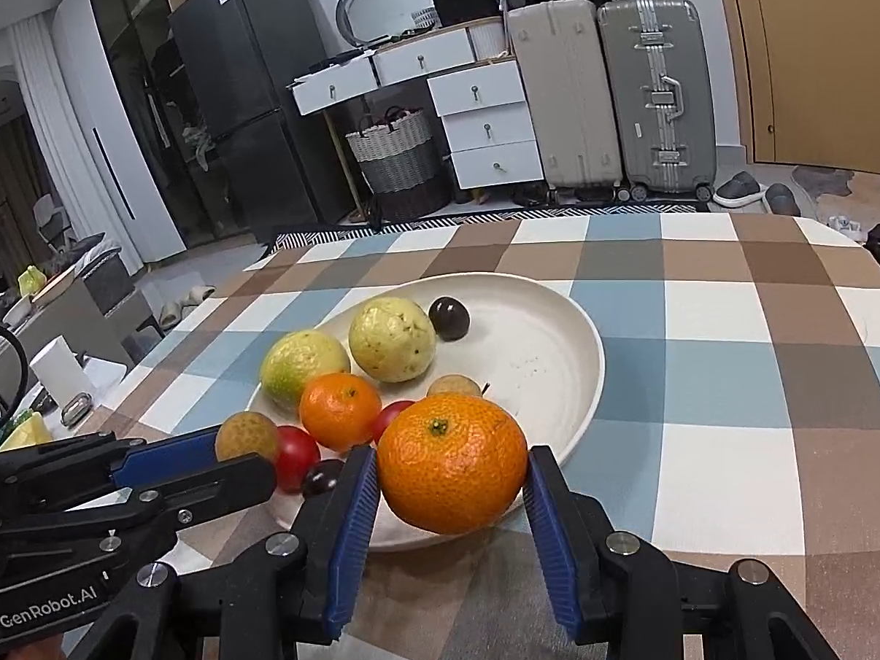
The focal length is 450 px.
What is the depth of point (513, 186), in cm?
184.4
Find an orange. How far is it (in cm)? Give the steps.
Position in the image: (451, 457)
Opposite edges: (452, 394), (452, 534)
Span in pixels = 534 - 394 = 140 px
Actual span ~ 3.9 cm
Depth = focal length * actual span / span in pixels = 450 * 3.9 / 140 = 12.5 cm
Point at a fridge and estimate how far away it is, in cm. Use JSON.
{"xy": [244, 33], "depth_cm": 148.0}
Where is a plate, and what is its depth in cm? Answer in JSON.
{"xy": [532, 342], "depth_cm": 26.9}
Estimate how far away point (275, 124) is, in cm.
177.3
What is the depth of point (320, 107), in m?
1.739
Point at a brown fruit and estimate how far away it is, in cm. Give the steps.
Position in the image: (451, 378)
Opposite edges: (430, 385), (479, 385)
Span in pixels = 479 - 430 = 49 px
Actual span ~ 2.4 cm
Depth = focal length * actual span / span in pixels = 450 * 2.4 / 49 = 22.0 cm
